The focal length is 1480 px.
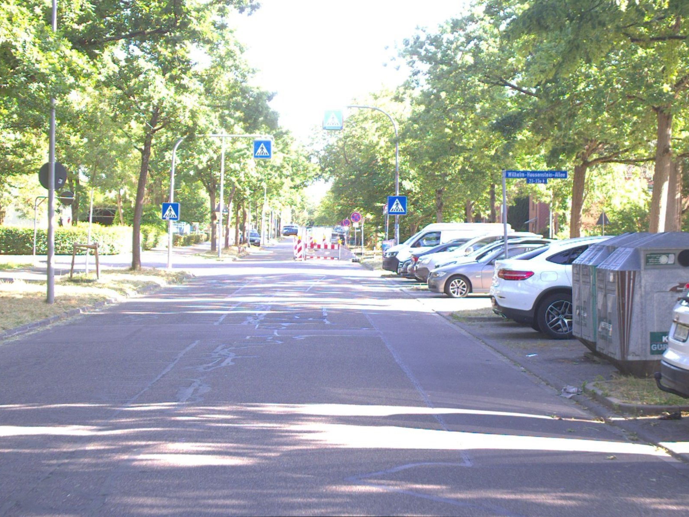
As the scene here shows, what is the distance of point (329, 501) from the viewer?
338 inches

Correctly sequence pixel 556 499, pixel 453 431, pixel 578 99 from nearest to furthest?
pixel 556 499
pixel 453 431
pixel 578 99

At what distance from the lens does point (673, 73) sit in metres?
37.9

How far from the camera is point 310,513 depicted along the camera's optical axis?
816cm

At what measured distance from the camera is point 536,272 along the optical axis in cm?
2330

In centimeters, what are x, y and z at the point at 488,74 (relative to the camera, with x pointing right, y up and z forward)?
(479, 607, 4908)

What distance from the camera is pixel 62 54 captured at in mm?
27601

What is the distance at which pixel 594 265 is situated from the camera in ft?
62.7

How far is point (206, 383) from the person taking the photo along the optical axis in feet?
50.2

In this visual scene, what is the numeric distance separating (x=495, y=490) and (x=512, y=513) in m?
0.84

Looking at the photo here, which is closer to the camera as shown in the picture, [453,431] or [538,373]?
[453,431]

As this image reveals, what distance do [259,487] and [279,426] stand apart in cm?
268

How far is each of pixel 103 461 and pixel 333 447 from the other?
65.7 inches

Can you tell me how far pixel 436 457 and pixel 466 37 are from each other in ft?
146

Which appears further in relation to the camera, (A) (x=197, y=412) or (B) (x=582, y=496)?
(A) (x=197, y=412)

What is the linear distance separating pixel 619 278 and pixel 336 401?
170 inches

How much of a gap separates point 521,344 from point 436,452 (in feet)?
37.4

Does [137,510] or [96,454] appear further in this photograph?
[96,454]

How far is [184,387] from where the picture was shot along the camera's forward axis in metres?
15.0

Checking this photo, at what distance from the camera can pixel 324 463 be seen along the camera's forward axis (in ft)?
33.0

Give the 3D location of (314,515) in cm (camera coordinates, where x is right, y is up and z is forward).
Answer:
(-17, -141, 813)

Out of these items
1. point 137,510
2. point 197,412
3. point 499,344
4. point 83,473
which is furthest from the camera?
point 499,344

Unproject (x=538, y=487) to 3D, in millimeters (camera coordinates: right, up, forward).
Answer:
(1204, -1415, 9188)
